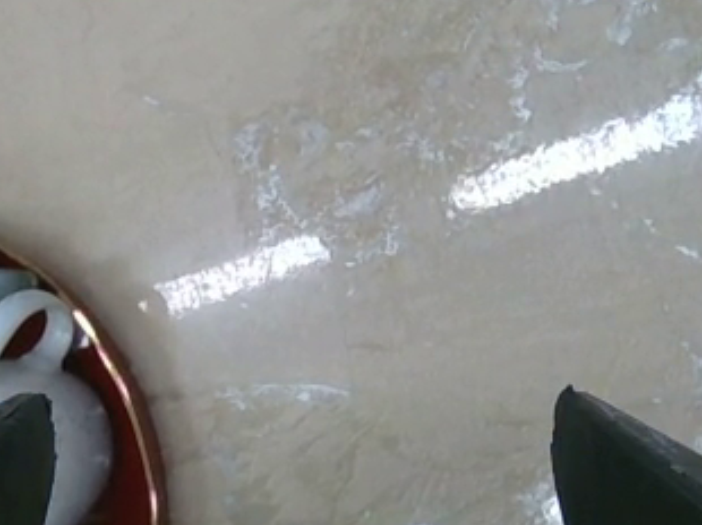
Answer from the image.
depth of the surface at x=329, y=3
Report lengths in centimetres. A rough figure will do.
41 centimetres.

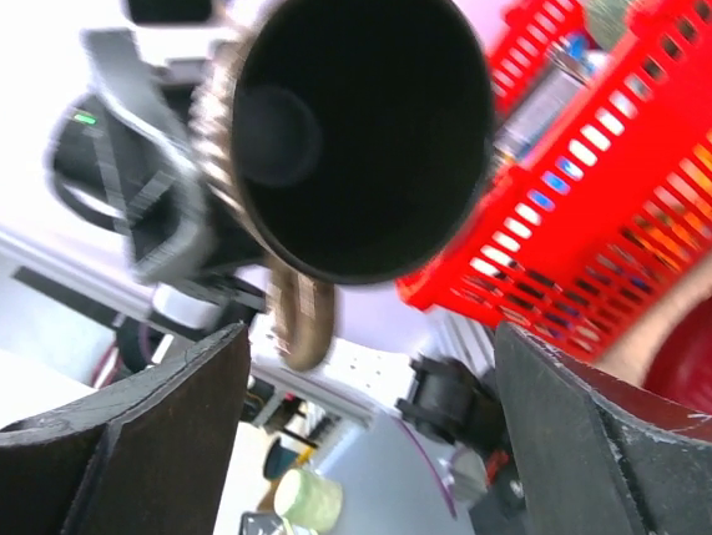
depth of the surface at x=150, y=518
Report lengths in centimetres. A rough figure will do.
9 centimetres.

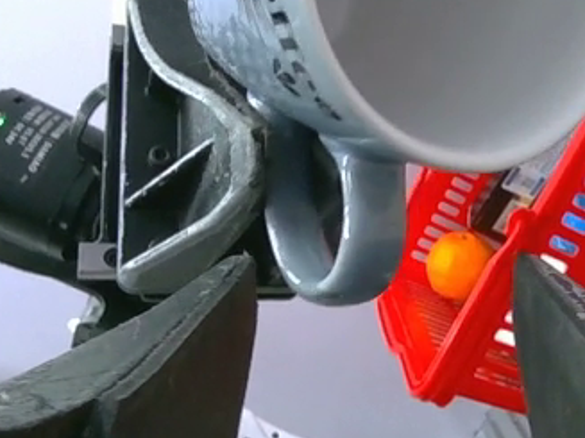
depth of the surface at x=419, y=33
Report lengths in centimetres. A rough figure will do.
13 centimetres.

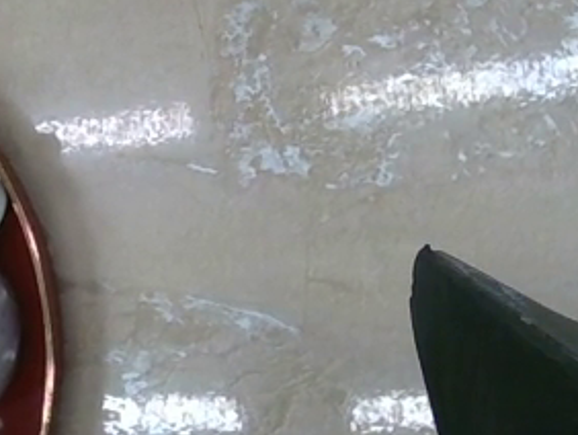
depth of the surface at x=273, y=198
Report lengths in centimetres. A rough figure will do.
33 centimetres.

